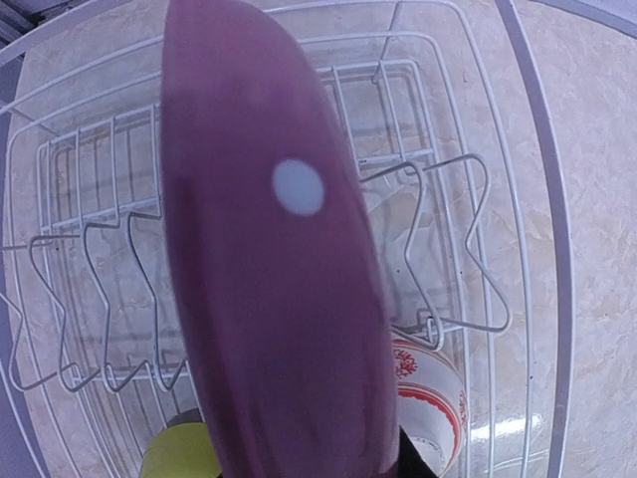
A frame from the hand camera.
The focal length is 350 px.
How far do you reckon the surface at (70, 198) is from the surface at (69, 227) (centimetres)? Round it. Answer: The distance is about 2 centimetres.
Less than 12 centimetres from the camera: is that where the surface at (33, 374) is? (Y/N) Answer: N
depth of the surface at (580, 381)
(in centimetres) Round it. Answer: About 23 centimetres from the camera.
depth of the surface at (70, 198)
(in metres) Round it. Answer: Estimated at 0.22 metres.
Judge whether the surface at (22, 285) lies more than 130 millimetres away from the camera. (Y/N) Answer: Y
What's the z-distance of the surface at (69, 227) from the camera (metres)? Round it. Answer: Its depth is about 0.22 metres.
